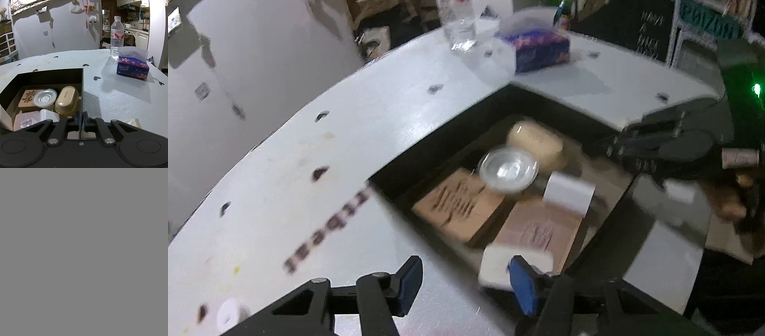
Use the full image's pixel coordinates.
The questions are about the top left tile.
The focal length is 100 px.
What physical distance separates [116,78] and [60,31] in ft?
3.329

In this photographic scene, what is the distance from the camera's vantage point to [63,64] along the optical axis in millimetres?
432

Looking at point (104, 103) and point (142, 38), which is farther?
point (142, 38)

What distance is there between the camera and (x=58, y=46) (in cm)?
111.6

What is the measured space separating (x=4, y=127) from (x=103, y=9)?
3.588 meters

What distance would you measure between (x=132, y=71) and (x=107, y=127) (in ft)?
0.938

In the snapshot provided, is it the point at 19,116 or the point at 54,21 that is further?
the point at 54,21

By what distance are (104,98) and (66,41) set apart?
105.7cm

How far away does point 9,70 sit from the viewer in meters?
0.459

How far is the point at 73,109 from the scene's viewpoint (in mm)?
180

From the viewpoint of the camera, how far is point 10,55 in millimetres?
901

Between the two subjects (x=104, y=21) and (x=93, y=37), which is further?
(x=104, y=21)

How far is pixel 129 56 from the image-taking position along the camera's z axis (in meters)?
0.314

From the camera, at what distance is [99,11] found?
0.899 metres

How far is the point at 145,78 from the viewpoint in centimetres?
29.4

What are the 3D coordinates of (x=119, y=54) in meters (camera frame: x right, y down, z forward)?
(0.132, -0.110, 0.326)

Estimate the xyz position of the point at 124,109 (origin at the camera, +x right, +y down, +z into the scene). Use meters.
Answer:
(0.094, 0.058, 0.204)
